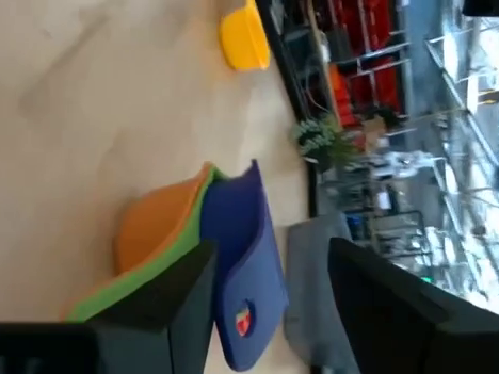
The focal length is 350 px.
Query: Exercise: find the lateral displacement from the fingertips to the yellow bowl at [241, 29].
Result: left 1.1 cm
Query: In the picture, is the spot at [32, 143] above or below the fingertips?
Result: above
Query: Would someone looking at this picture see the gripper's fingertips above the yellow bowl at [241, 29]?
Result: no
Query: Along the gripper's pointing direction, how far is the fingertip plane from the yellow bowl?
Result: 32.6 cm
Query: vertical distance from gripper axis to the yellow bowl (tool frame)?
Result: up 9.1 cm
